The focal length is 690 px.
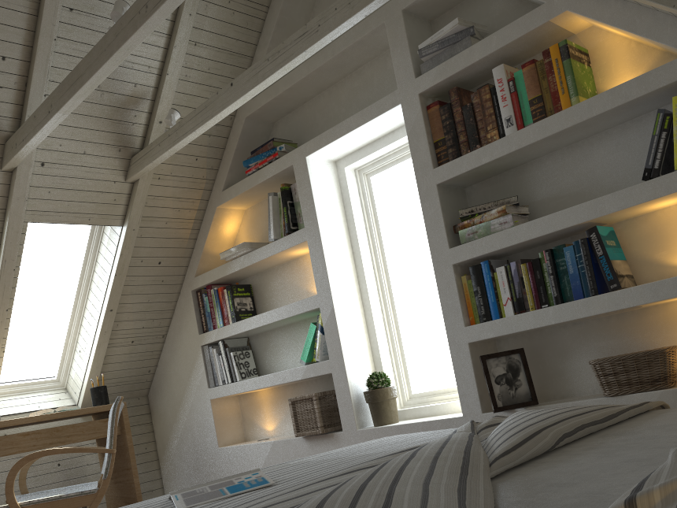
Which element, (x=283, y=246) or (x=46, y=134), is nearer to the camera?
(x=46, y=134)

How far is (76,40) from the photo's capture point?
3071mm

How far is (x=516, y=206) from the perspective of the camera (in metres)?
2.71

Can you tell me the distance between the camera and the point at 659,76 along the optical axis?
2284mm

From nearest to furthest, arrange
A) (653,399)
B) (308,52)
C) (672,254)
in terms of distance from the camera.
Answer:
(653,399) < (672,254) < (308,52)

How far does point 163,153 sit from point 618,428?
8.02ft

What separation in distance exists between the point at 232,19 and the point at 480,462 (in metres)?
2.92

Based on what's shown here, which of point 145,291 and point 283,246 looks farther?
point 145,291

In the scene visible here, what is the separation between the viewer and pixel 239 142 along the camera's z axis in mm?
3791

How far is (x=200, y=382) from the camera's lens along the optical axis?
4033 millimetres

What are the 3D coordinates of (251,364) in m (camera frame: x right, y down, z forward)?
(-0.50, 0.63, 3.91)

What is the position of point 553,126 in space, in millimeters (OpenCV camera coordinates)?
(755, -440, 2525)

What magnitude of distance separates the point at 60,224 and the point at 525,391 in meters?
2.56

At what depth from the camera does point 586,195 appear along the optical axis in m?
2.64

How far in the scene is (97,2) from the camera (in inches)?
120

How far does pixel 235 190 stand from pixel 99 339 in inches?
45.6

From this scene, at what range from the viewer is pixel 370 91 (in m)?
3.40

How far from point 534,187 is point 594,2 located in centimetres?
67

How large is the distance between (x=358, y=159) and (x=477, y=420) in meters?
1.41

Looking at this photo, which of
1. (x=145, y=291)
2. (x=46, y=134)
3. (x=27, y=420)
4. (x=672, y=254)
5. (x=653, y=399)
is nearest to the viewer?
(x=653, y=399)

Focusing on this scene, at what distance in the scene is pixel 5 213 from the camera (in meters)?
3.23

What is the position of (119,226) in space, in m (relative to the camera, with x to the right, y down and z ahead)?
(-1.15, -0.14, 3.67)

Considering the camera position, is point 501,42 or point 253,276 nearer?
point 501,42
